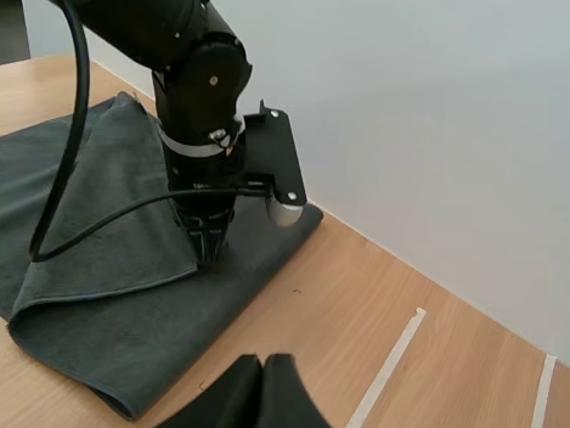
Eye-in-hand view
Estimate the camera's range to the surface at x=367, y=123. Around 55.4 centimetres.
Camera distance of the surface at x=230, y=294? 49.4 centimetres or so.
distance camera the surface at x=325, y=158 The surface at x=325, y=158 sits about 61.1 centimetres away.
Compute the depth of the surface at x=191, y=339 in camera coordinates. Looks like 44.1 centimetres.
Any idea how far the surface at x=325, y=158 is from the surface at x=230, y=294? It's about 22.3 centimetres.
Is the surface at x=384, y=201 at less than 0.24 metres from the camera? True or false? False
